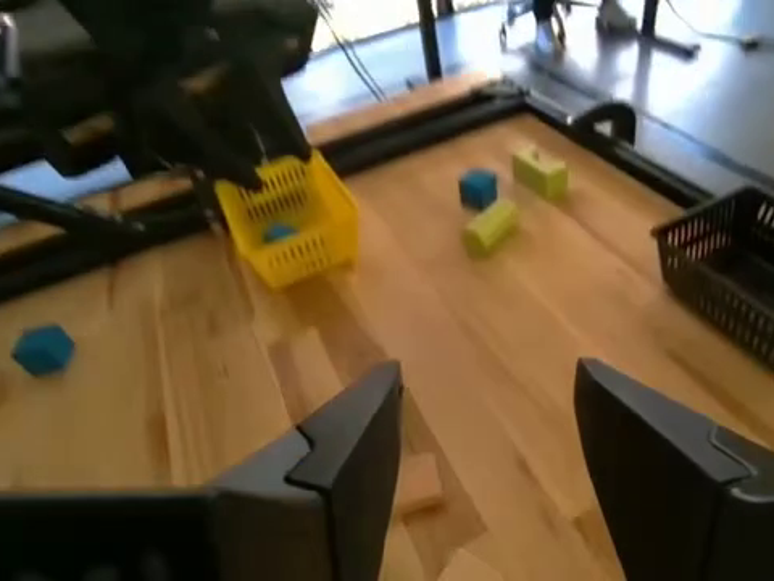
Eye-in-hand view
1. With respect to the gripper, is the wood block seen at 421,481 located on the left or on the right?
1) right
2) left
2
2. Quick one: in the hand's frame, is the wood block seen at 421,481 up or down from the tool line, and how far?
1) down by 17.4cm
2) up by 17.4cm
1
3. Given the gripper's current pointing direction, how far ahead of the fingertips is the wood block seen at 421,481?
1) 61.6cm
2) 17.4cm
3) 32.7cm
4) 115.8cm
2
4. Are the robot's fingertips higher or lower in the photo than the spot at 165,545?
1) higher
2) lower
1
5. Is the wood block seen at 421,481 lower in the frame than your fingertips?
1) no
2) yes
2
